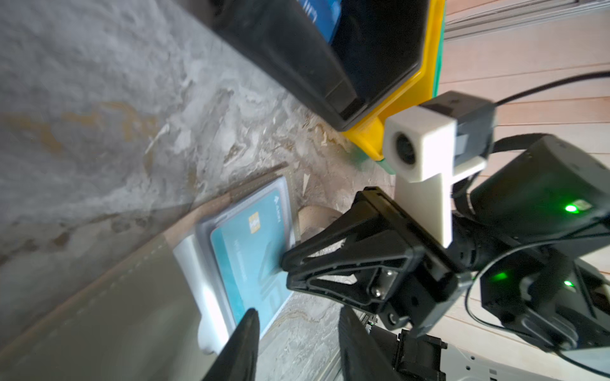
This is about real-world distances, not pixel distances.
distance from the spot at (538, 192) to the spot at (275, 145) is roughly 177 mm
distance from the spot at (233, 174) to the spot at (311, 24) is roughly 79 mm
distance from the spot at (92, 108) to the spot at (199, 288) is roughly 82 mm
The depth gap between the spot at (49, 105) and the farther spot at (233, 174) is 60 mm.
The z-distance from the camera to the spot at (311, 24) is 94 mm.
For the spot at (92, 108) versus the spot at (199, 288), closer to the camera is the spot at (92, 108).
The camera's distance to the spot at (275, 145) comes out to 152 mm.
